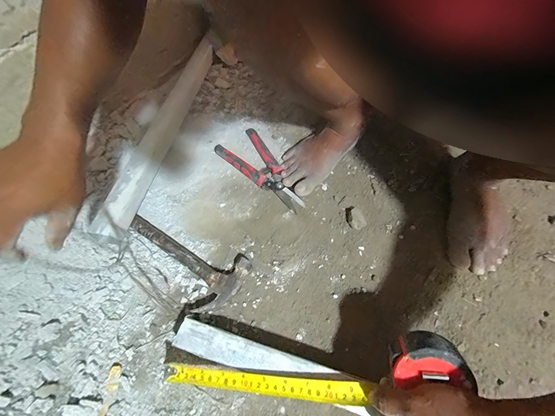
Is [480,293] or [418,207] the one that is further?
[418,207]

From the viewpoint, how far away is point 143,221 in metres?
0.435

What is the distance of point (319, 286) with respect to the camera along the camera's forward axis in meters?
0.395

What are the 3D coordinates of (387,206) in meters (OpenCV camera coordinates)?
(0.210, -0.003, 0.478)

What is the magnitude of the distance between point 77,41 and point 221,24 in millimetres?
508

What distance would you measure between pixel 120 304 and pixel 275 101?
532mm

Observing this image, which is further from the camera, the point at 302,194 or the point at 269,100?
the point at 269,100

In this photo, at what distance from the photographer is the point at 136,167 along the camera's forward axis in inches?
17.36

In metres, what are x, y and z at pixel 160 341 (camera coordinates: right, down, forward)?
(-0.165, 0.188, 0.352)

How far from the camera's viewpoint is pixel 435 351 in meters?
0.243

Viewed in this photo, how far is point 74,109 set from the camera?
0.808 ft

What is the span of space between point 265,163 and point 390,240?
0.922ft

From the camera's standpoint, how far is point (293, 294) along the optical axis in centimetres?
38.8

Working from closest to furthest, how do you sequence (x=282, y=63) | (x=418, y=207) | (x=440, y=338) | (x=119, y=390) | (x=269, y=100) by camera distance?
(x=440, y=338) < (x=119, y=390) < (x=418, y=207) < (x=269, y=100) < (x=282, y=63)

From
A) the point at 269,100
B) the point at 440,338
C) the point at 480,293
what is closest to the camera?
the point at 440,338

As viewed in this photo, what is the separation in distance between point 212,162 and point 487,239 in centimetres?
51.8

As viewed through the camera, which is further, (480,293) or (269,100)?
(269,100)

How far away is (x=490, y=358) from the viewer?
351 mm

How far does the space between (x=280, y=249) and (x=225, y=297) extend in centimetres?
11.8

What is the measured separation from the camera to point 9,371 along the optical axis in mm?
334

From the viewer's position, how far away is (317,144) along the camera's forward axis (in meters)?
0.495

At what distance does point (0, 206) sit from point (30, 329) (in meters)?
0.256

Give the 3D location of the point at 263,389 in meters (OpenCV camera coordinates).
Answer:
(-0.017, 0.214, 0.294)
